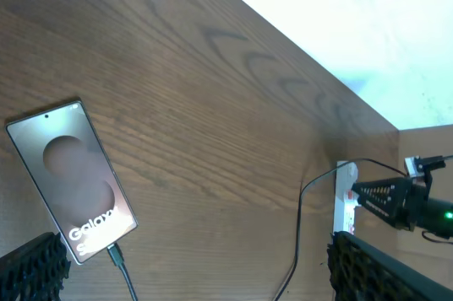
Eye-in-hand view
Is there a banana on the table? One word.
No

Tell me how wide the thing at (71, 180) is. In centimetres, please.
7.7

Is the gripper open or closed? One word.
Open

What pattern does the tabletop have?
The tabletop has a brown wood-grain pattern.

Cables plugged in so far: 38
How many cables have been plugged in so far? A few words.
38 cables

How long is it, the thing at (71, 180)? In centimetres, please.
16.7

